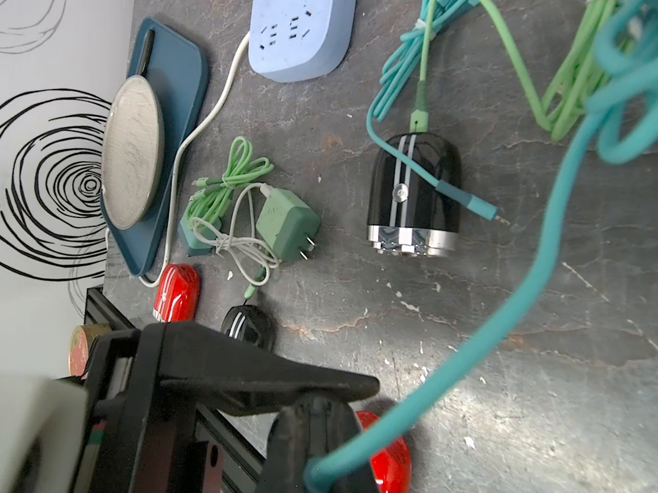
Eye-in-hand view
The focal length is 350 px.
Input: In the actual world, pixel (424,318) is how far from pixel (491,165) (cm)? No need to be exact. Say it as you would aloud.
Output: Ten centimetres.
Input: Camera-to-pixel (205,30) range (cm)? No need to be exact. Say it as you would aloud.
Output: Forty-one centimetres.
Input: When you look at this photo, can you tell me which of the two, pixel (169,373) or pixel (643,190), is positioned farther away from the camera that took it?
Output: Pixel (643,190).
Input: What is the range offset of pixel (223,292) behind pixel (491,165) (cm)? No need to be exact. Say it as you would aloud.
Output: Seventeen centimetres.
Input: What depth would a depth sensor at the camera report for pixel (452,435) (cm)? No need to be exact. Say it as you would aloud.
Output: Twenty-two centimetres.
